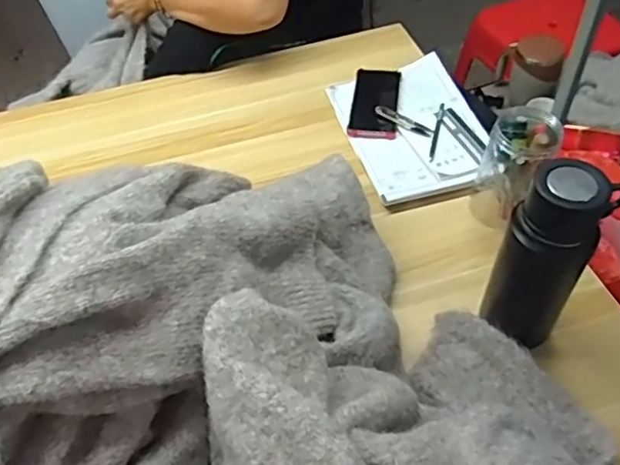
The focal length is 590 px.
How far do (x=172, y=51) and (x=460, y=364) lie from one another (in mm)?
778

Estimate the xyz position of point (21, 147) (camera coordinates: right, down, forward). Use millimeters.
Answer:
(-471, -139, 940)

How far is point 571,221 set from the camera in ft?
1.79

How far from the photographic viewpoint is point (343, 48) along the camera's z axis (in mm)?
1066

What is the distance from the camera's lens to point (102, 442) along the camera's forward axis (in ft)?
1.75

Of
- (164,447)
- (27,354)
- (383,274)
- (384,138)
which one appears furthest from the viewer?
(384,138)

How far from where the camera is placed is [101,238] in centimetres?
56.1

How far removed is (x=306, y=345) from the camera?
537 mm

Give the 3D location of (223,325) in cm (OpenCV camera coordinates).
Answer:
(-7.8, 8.4, 52.5)

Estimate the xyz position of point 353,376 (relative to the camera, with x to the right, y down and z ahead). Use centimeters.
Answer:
(4.4, 14.5, 58.8)

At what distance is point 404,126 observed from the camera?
934 mm

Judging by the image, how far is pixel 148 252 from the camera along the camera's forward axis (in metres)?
0.55

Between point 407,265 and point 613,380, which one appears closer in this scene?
point 613,380

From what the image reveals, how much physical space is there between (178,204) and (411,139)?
0.39 metres

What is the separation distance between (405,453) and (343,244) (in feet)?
1.07

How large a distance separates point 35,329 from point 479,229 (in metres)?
0.59

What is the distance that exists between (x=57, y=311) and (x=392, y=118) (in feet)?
2.05

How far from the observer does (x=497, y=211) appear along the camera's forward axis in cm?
81.8

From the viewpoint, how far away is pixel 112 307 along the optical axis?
20.43 inches

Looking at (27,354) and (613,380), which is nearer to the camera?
(27,354)

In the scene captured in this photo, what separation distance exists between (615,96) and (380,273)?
603mm

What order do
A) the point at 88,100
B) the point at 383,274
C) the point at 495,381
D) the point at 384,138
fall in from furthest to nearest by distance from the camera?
the point at 88,100
the point at 384,138
the point at 383,274
the point at 495,381

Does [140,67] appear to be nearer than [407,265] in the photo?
No
